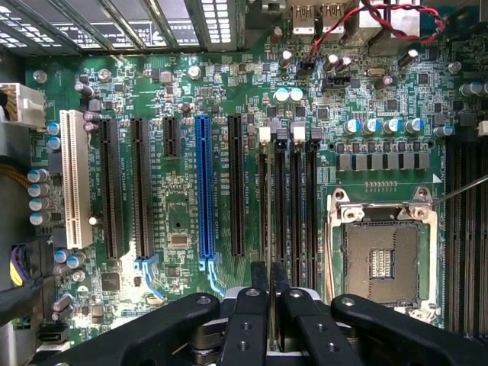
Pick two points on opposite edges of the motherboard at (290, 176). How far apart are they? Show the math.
True size ≈ 26.5 cm
Edge pixels: (36, 189), (445, 169)
Size in pixels = sqrt((445 - 36)^2 + (189 - 169)^2) = 409 px
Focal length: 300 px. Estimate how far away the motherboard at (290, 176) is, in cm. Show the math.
Depth = focal length * true size / size in pixels = 300 * 26.5 / 409 = 19.4 cm
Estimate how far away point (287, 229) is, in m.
0.196
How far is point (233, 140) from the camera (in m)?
0.189
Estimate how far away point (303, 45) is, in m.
0.193
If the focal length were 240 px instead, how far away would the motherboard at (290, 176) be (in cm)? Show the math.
Depth = focal length * true size / size in pixels = 240 * 26.5 / 409 = 15.6 cm
